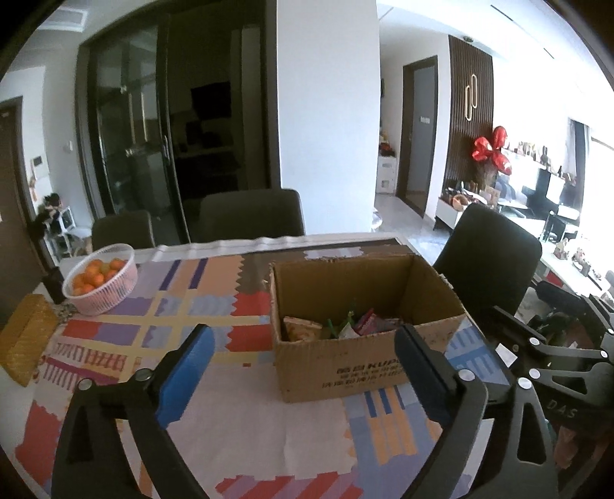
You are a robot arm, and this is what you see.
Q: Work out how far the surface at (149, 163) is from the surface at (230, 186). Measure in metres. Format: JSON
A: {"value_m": 0.65}
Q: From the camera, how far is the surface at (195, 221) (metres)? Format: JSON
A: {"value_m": 1.66}
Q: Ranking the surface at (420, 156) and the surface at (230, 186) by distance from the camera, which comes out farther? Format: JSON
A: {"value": "surface at (420, 156)"}
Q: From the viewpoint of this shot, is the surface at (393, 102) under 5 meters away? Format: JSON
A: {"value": true}
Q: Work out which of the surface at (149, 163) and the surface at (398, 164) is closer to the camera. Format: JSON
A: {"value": "surface at (149, 163)"}
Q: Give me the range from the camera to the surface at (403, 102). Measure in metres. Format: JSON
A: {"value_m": 2.62}
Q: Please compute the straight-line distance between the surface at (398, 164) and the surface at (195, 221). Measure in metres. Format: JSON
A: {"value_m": 2.98}
